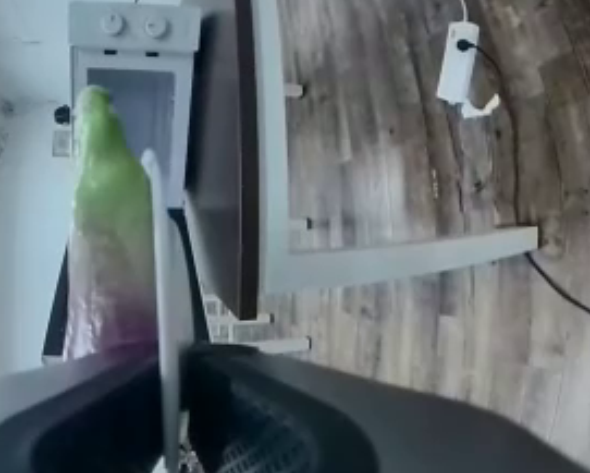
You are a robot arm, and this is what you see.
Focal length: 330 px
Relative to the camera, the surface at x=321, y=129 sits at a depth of 159.1 cm.
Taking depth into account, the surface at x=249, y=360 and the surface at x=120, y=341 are 4.1 cm apart.
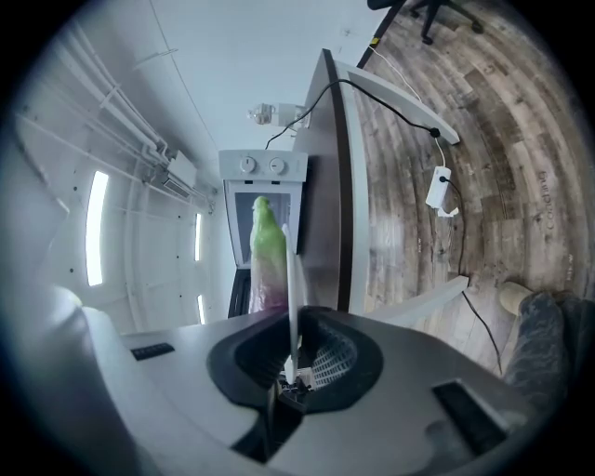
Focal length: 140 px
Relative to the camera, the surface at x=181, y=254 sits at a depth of 303.6 cm.
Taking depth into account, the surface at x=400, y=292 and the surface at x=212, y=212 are 504.4 cm apart.
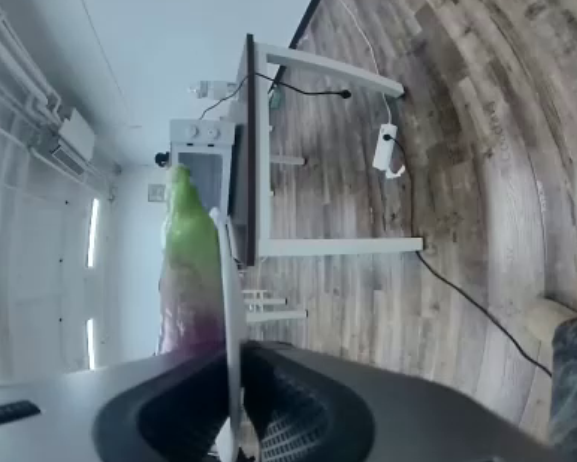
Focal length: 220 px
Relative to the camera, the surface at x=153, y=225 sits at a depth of 428.6 cm.
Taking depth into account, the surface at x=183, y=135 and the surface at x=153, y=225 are 439.8 cm apart.
